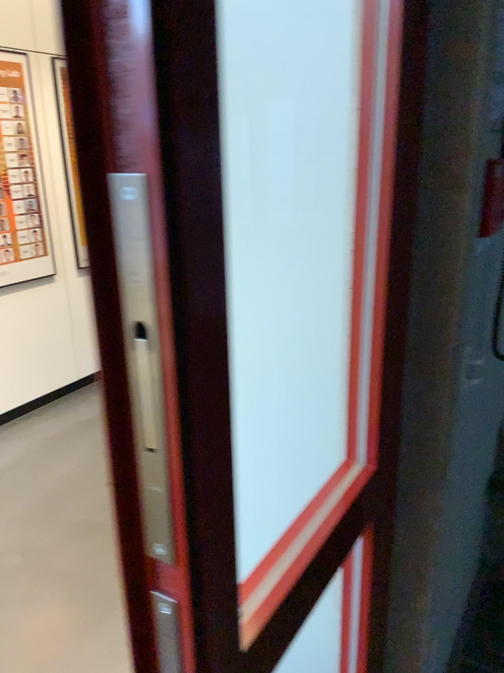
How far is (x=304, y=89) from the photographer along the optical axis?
1.11 m

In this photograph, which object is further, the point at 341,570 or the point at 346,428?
the point at 341,570

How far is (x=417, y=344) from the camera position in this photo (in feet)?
3.12

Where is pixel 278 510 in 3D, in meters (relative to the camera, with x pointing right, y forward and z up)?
(0.07, 1.36, -0.44)

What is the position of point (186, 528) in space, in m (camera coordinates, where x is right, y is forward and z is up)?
(-0.06, 0.52, -0.19)

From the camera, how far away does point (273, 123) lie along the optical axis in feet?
3.81

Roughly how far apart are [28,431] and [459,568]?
262cm

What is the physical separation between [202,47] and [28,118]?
332 cm

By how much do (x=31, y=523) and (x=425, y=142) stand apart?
239 cm

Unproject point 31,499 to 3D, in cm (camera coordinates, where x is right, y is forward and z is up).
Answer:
(-106, 270, -82)

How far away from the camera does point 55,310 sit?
3.64 m

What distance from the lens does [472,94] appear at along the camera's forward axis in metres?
0.83

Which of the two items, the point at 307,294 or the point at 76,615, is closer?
the point at 307,294

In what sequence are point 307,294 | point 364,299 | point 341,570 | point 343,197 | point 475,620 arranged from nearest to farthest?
point 364,299
point 341,570
point 343,197
point 307,294
point 475,620

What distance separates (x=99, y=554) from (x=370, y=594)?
5.20 feet

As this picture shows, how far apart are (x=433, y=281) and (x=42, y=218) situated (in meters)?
3.08

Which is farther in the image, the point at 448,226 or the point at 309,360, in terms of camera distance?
the point at 309,360

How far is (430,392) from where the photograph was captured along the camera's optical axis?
982mm

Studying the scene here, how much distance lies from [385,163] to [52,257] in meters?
3.16

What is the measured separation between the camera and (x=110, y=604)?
2.02 metres

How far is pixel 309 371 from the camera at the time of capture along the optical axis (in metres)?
1.28

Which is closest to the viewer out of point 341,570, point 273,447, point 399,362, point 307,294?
point 399,362

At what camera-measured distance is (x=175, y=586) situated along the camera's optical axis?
1.73ft
